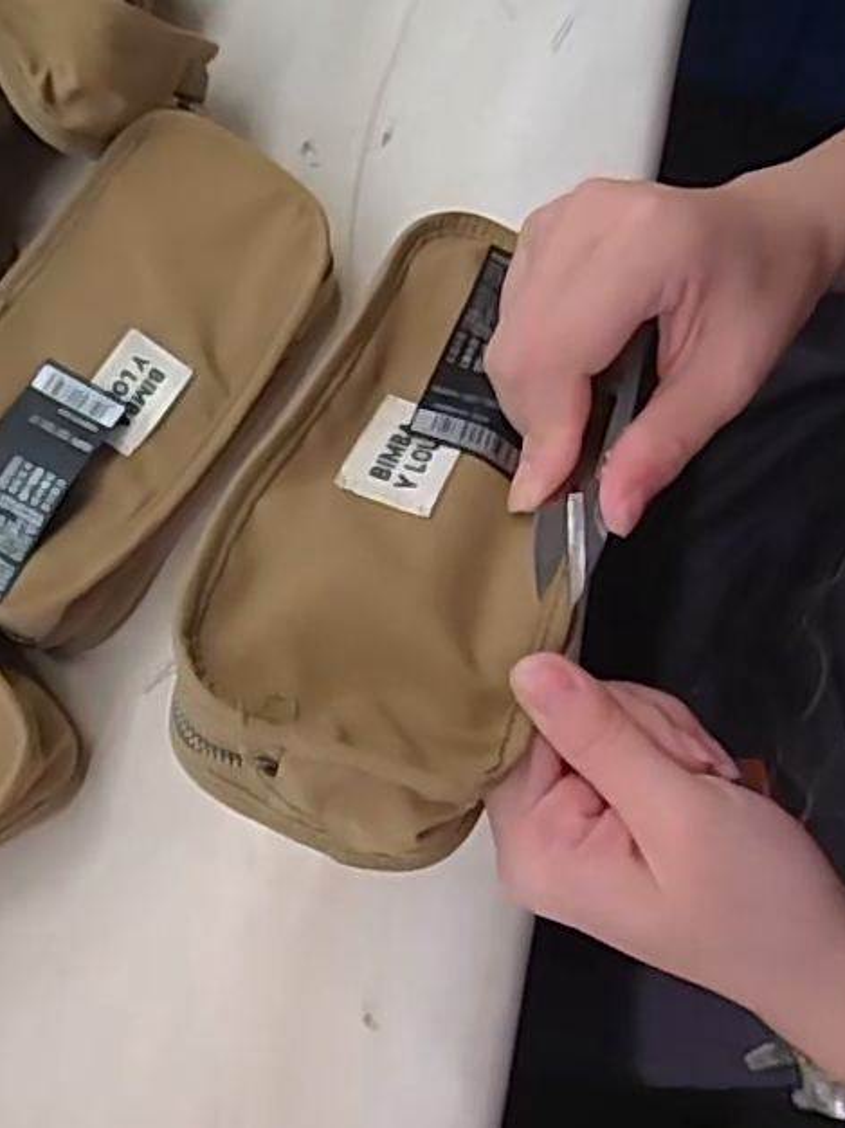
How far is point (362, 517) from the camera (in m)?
0.266
